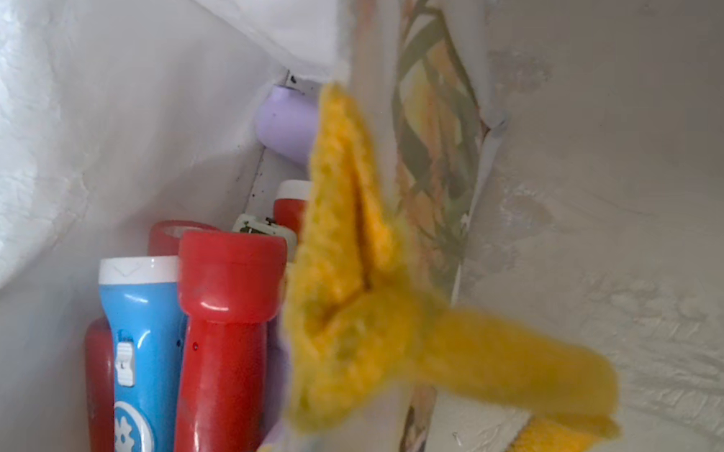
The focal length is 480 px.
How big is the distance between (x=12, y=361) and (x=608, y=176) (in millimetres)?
314

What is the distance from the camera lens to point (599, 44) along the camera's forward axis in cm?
31.4

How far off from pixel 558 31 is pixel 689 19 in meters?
0.062

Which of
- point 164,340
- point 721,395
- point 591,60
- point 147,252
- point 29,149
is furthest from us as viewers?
point 591,60

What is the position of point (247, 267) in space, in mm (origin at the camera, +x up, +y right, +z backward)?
(-16, -48, -194)

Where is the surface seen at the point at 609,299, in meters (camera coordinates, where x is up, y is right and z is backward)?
(-0.036, 0.126, -0.289)

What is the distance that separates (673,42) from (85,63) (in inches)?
12.14

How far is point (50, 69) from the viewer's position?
165mm

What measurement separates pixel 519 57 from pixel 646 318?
0.503ft

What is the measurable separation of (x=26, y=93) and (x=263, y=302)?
12.0 cm

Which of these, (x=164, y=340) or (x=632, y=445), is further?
(x=632, y=445)

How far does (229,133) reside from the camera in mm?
260

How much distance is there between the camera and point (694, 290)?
283 millimetres

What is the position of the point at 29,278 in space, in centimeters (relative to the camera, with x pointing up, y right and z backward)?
(-2.1, -14.0, -18.1)

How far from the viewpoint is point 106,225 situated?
0.206m

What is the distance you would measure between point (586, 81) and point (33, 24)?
0.290 m

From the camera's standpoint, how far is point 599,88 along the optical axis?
0.309 m

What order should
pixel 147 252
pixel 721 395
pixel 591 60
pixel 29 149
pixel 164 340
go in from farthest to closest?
pixel 591 60 → pixel 721 395 → pixel 147 252 → pixel 164 340 → pixel 29 149

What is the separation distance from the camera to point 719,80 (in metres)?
0.299

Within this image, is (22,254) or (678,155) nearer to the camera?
(22,254)

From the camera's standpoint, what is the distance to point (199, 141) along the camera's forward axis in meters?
0.243

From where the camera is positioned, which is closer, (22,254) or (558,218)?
(22,254)

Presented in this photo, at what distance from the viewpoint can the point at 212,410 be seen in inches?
7.66
